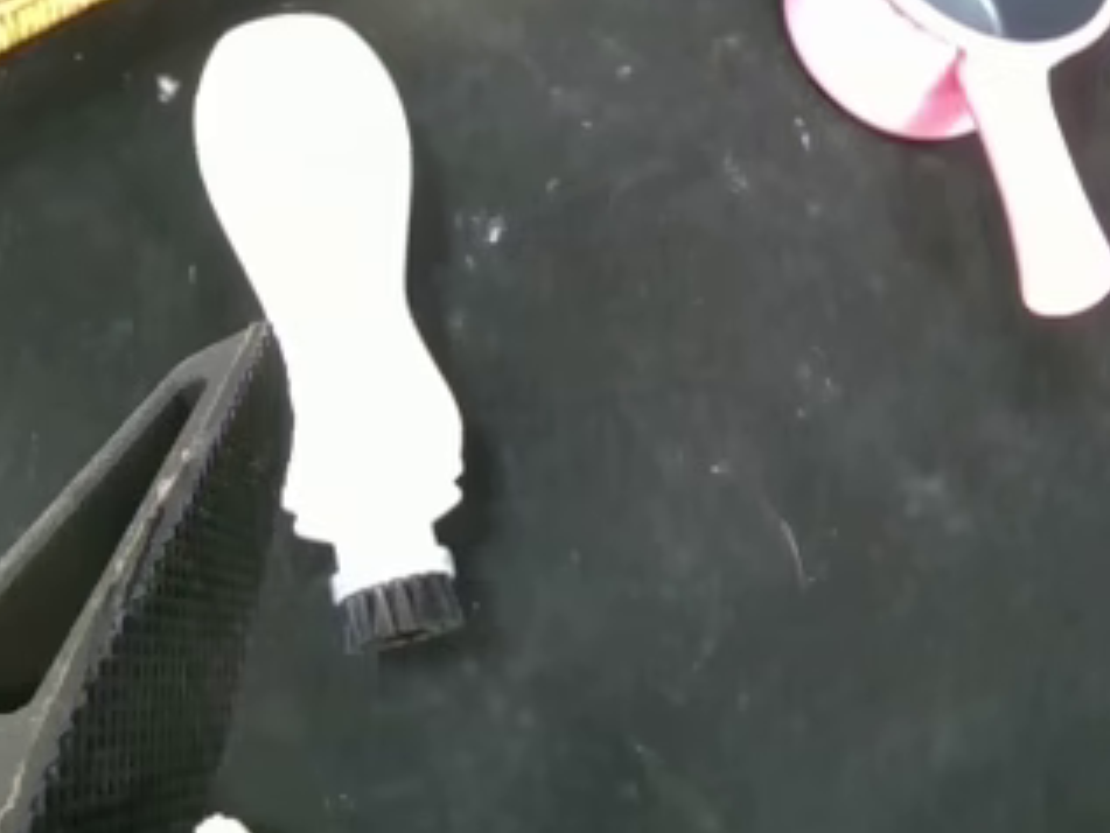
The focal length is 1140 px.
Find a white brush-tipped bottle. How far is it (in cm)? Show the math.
Position in the image: (299, 110)
Endpoints: (271, 18), (426, 636)
Apparent span = sqrt((426 - 271)^2 + (636 - 18)^2) = 637 px
Physical span ≈ 14.7 cm
Distance = focal length * physical span / apparent span = 1140 * 14.7 / 637 = 26.3 cm
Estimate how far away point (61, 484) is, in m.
0.254
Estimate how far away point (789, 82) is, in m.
0.340
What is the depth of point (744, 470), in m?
0.294
